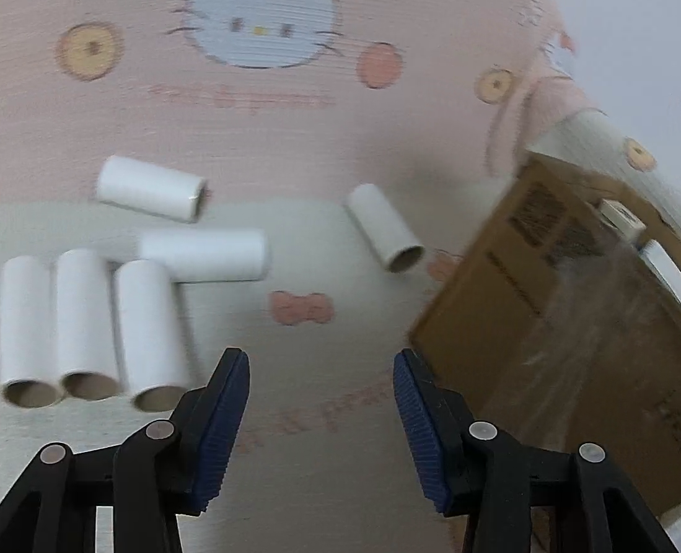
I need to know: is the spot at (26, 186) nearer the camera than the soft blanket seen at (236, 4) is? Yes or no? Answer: yes
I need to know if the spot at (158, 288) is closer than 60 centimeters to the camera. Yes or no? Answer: yes
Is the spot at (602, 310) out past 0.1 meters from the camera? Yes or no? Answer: yes
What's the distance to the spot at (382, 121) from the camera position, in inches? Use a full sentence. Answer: From where the picture was taken, the spot at (382, 121) is about 19 inches away.
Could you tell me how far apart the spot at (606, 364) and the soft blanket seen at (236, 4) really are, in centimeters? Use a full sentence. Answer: The estimated distance from the soft blanket seen at (236, 4) to the spot at (606, 364) is 46 centimeters.
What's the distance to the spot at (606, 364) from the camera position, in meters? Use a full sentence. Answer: Relative to the camera, the spot at (606, 364) sits at a depth of 0.18 meters.
